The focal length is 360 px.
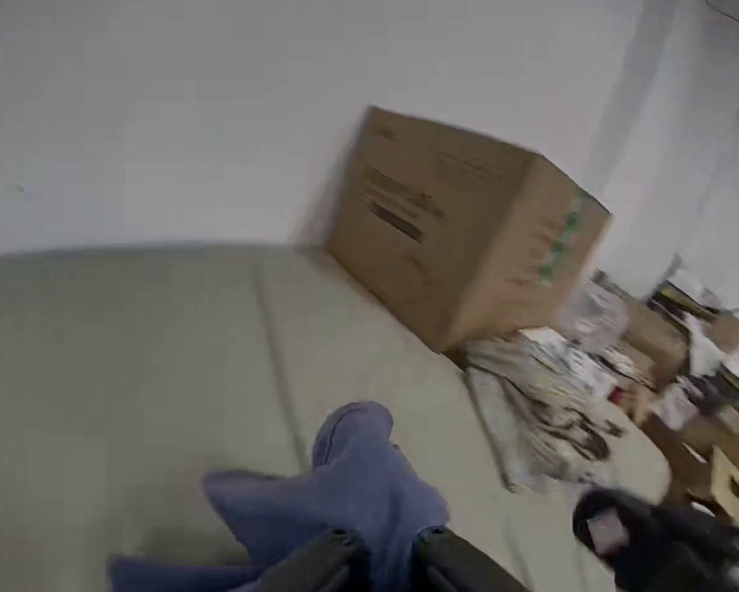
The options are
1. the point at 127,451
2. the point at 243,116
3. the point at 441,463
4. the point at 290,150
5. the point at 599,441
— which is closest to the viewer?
the point at 127,451

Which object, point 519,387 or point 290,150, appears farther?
point 290,150

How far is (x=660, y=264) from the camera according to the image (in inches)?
85.85

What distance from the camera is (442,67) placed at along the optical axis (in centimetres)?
105.9

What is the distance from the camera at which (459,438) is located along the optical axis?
1.812ft

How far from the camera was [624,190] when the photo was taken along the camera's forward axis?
181.1cm

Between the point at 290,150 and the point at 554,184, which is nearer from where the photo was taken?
the point at 554,184

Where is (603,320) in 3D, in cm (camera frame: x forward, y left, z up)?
(105.6, -79.6, -5.2)

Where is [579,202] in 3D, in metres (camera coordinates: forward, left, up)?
(0.793, -0.518, 0.256)

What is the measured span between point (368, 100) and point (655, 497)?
130.5 centimetres

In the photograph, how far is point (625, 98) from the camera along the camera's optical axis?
4.785 feet

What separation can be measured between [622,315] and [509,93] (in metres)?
0.94

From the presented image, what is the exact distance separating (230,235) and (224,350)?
0.54 meters

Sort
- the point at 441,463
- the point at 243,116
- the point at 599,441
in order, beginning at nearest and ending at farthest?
the point at 441,463, the point at 599,441, the point at 243,116

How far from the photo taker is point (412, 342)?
0.80 meters

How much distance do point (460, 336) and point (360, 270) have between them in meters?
0.37

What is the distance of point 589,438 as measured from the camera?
61.8 cm

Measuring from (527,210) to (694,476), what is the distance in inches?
36.09

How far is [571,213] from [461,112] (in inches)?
24.63

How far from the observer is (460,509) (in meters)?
0.42

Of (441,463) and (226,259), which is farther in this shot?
(226,259)

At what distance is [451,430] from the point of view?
56.6 centimetres

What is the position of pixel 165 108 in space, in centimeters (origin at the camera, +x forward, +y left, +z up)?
(72.2, 48.8, 47.5)
